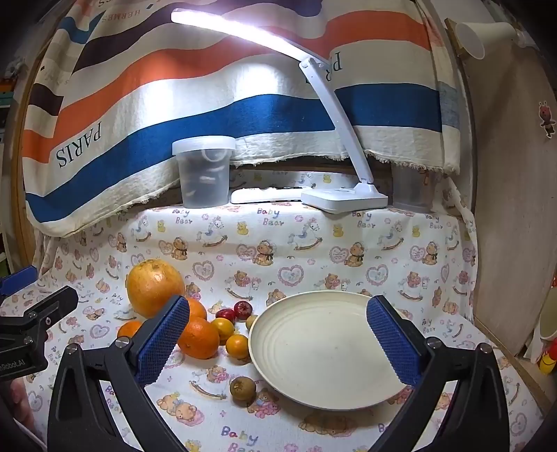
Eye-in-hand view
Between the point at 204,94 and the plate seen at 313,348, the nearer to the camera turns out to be the plate seen at 313,348.
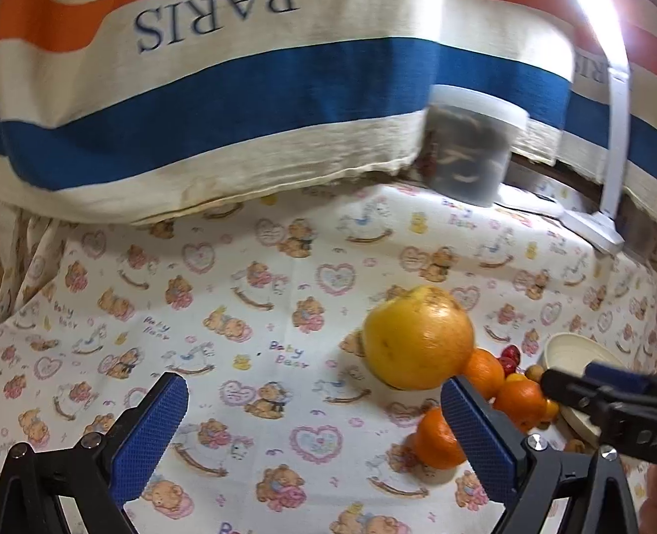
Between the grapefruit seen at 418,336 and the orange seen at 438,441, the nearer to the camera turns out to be the orange.
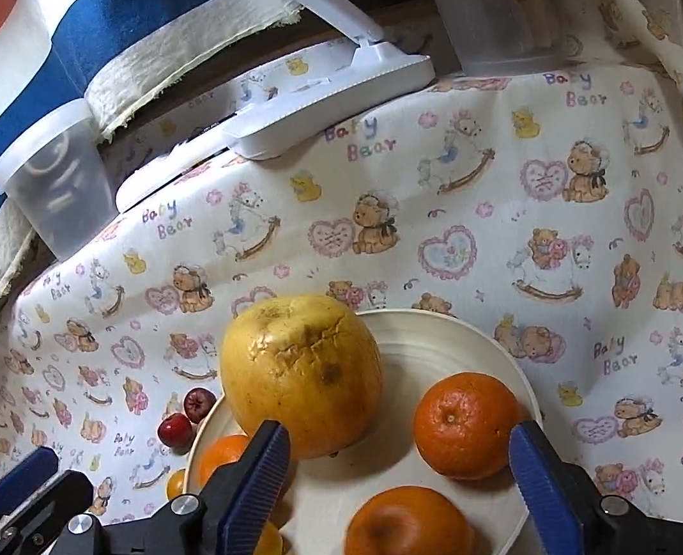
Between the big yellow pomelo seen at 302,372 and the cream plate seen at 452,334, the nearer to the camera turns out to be the big yellow pomelo.
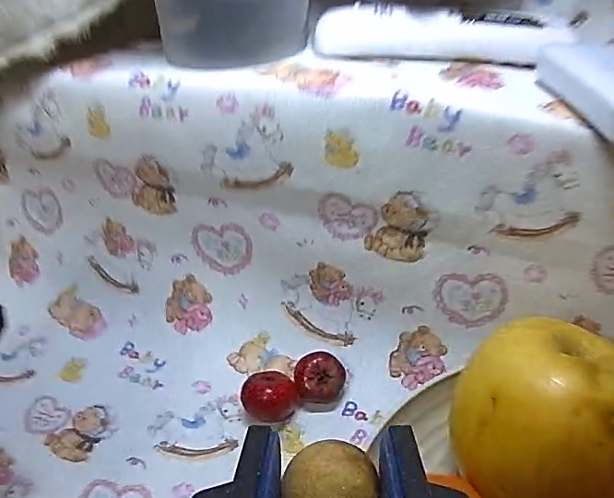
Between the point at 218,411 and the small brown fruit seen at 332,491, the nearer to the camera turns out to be the small brown fruit seen at 332,491.
